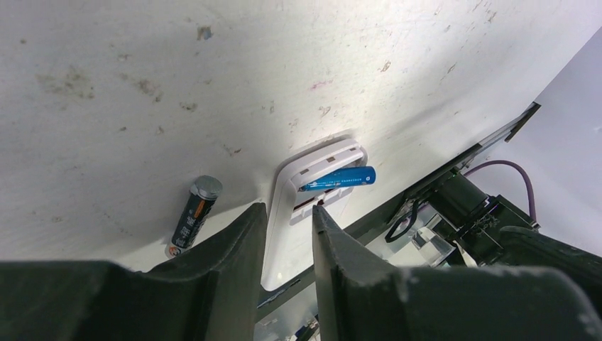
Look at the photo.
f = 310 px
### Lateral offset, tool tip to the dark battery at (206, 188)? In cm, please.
2.9 centimeters to the left

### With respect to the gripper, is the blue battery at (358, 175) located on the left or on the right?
right

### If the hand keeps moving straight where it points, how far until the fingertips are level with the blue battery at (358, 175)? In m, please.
about 0.020 meters

